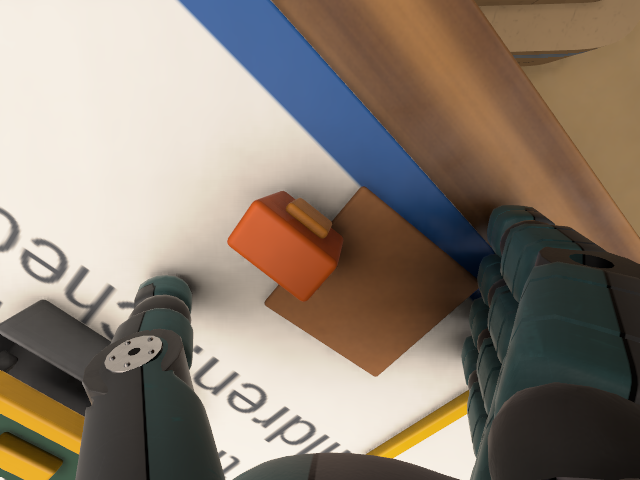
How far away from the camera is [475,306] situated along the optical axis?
16.6 cm

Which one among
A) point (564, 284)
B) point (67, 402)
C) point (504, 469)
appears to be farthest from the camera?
point (67, 402)

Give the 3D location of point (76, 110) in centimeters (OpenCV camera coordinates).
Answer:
(-12.3, -6.5, 14.3)

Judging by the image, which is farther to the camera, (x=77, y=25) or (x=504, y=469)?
(x=77, y=25)

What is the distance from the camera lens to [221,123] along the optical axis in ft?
0.472

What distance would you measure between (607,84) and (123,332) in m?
1.263

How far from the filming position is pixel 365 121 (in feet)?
0.466

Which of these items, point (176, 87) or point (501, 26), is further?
point (501, 26)

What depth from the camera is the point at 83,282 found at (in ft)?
0.587

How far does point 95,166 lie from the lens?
0.153 m

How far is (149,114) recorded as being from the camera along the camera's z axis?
0.470ft

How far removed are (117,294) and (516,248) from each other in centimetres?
21.9

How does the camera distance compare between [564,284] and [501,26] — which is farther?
[501,26]

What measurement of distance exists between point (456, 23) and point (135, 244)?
205mm

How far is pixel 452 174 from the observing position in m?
0.156

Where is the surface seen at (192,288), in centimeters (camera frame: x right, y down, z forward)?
(-8.0, 3.1, 17.9)

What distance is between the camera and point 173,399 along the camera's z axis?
89 millimetres

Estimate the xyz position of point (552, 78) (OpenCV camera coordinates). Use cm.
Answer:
(67.6, -47.0, 82.6)

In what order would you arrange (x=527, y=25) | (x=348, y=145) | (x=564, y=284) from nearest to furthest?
(x=564, y=284)
(x=348, y=145)
(x=527, y=25)

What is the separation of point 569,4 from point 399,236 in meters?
0.837

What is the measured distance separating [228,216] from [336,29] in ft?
0.355

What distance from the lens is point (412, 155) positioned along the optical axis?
153 mm

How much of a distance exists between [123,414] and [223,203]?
0.105m
